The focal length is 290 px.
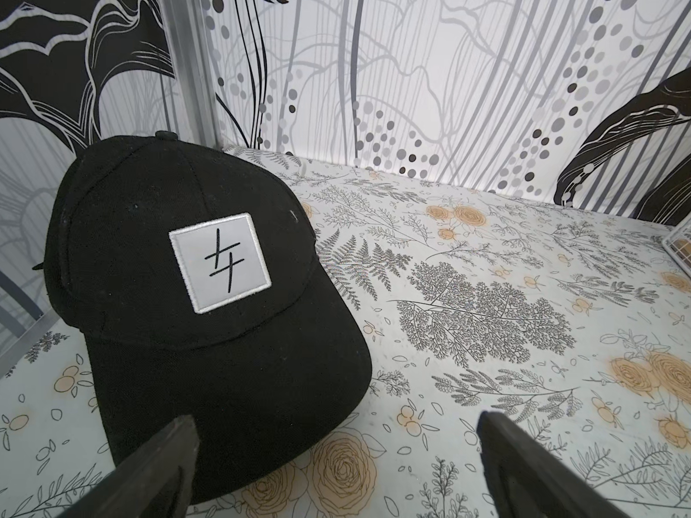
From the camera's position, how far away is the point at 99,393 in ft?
0.550

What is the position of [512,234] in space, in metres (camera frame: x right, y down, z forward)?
(0.197, -0.027, 0.354)

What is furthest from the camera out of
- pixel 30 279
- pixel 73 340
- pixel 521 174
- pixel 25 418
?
pixel 521 174

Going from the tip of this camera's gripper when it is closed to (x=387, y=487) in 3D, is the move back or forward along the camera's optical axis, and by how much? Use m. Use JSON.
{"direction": "forward", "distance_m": 0.069}

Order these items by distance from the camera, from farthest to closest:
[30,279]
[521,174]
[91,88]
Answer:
1. [521,174]
2. [91,88]
3. [30,279]

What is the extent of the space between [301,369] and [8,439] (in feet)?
0.535

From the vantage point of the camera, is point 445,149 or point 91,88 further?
point 445,149

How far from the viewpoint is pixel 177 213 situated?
17.4 cm

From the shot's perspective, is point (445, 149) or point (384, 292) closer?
point (384, 292)

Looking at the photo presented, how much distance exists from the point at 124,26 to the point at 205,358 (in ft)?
1.089

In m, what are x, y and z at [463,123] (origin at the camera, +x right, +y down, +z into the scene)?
(0.160, -0.173, 0.405)

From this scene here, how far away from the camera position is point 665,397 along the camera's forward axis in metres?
0.230

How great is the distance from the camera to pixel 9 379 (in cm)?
17.3

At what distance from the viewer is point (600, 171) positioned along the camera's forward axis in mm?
419

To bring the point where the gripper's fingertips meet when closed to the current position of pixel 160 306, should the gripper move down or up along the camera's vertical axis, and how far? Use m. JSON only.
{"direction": "up", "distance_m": 0.025}

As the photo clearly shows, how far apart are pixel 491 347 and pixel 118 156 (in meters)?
0.297

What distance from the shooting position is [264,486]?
15.7cm

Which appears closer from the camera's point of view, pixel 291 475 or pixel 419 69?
pixel 291 475

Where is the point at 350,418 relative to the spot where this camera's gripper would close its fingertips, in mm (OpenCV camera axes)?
(7, 45, 92)

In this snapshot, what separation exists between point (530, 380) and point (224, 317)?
0.224 meters

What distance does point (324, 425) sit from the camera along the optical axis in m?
0.161

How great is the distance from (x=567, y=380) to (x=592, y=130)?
0.330 meters

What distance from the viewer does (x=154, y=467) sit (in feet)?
0.241

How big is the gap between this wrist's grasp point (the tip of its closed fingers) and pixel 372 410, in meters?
0.108

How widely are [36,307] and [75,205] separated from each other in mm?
157

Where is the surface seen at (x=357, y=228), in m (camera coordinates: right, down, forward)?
(0.013, -0.031, 0.324)

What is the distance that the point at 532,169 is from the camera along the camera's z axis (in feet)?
1.411
